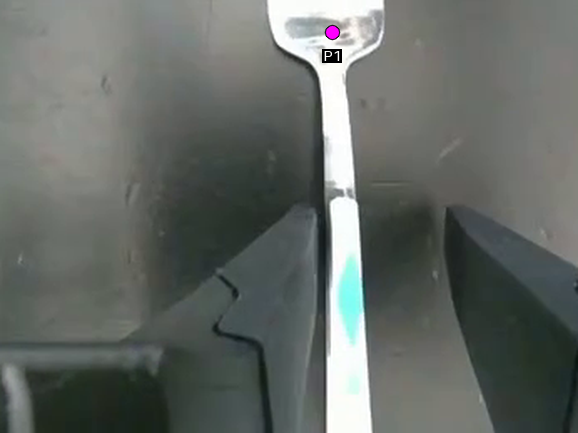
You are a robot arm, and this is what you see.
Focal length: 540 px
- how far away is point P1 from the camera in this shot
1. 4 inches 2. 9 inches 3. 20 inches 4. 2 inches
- 1
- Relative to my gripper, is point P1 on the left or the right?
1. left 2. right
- 1
